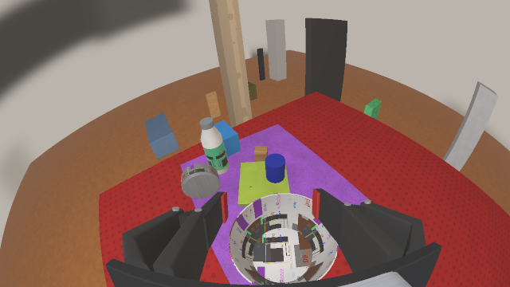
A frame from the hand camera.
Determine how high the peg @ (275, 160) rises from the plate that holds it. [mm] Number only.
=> 51
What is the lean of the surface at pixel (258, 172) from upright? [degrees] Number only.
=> 90
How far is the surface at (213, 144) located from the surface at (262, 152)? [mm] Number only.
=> 126
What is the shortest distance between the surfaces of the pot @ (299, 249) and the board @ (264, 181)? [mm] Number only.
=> 47
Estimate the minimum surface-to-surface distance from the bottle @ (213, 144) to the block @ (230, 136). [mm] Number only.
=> 16
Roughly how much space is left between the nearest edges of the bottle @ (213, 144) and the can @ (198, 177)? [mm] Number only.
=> 28
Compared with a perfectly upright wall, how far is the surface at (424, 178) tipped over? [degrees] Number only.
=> 90
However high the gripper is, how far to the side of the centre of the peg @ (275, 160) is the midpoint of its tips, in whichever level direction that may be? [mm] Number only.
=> 193
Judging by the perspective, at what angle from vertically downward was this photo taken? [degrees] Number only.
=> 51
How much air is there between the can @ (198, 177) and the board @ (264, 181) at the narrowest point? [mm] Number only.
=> 42
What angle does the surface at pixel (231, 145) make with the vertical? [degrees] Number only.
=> 0
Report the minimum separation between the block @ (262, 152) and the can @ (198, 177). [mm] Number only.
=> 104
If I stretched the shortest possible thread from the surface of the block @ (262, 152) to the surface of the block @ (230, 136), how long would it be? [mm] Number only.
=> 49
